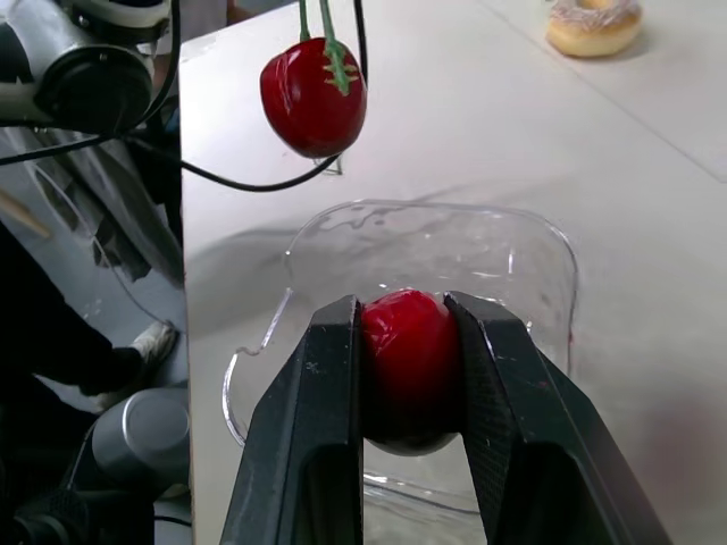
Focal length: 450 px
1. distance camera the single cherry at x=409, y=361
approximately 7.7 centimeters
2. Give me the depth of the spot at x=479, y=368.
approximately 7.2 centimeters
3. Depth reading at the spot at x=207, y=221?
approximately 39.6 centimeters
4. Could you work out the distance between the spot at x=207, y=221 and the single cherry at x=409, y=361?
approximately 35.7 centimeters
